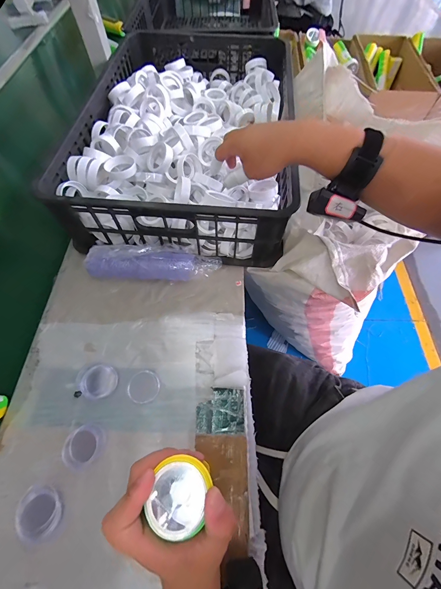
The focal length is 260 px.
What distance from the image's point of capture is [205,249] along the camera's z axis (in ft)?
1.551

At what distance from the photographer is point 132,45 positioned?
623 mm

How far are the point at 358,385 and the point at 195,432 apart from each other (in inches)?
13.67

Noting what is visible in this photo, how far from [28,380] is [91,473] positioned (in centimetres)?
16.8

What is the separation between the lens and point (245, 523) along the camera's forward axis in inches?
12.25

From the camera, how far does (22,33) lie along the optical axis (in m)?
0.965

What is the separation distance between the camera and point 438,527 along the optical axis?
0.585 feet

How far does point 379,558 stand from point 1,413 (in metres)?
0.461

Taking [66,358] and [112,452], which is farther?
[66,358]

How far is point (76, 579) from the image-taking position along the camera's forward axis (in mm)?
284

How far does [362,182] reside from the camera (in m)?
0.314

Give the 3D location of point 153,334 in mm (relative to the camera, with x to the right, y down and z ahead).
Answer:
(-107, 63, 414)

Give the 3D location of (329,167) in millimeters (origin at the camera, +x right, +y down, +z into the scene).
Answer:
(134, -156, 323)

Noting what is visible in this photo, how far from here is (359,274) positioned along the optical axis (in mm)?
416

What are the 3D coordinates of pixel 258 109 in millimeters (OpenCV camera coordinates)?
(85, -412, 584)

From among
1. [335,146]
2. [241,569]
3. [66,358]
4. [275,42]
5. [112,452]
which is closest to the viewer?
[241,569]

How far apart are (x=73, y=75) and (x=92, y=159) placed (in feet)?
3.982

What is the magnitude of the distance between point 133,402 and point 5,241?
0.719 meters

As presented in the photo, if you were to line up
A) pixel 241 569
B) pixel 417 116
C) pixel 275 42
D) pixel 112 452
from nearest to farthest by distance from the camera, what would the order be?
pixel 241 569 → pixel 112 452 → pixel 275 42 → pixel 417 116

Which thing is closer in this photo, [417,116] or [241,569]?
[241,569]

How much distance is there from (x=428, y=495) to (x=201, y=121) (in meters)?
0.651

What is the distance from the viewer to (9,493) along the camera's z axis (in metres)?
0.317

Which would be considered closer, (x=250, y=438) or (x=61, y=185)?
(x=250, y=438)
